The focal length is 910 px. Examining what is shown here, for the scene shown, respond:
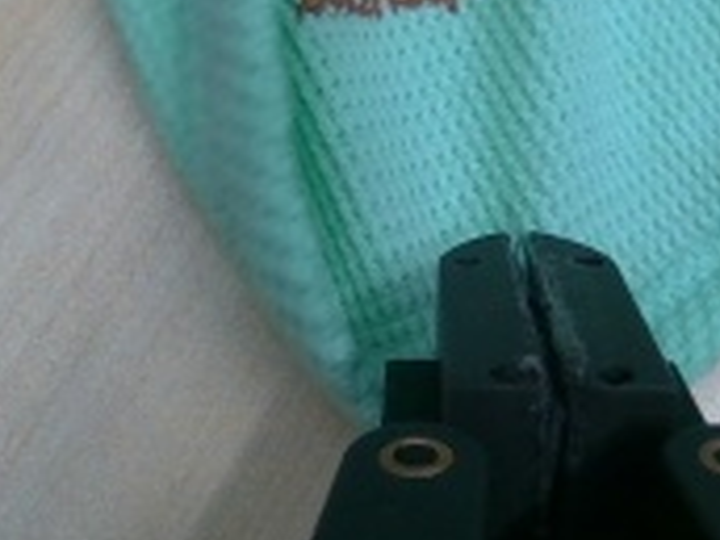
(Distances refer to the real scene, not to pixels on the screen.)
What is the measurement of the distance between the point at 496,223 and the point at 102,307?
5.0 cm

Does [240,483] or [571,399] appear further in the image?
[240,483]

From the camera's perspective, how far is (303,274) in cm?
9.6

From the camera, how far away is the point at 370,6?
0.353 feet

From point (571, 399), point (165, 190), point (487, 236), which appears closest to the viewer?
point (571, 399)

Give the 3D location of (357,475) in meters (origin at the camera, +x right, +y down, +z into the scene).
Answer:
(0.000, 0.015, 0.069)

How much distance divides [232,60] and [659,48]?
53 mm

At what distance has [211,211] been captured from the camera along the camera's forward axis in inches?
4.16

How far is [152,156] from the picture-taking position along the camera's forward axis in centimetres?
11.8

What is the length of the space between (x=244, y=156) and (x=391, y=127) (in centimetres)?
1.7

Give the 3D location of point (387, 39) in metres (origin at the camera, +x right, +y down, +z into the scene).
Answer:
(0.003, -0.027, 0.106)

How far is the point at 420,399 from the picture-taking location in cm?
8.3

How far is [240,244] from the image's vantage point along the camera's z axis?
10.2cm

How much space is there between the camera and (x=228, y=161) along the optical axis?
0.325 feet

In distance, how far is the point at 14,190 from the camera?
12.0 cm

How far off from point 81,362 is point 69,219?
0.061 feet

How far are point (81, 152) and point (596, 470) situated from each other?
0.263ft

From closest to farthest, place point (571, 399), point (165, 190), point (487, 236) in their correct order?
point (571, 399) < point (487, 236) < point (165, 190)

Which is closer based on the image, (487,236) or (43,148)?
(487,236)

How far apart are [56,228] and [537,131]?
62 mm

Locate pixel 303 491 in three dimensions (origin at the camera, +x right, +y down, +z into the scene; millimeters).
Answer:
(-7, 26, 110)

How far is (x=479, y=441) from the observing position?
7.5 centimetres
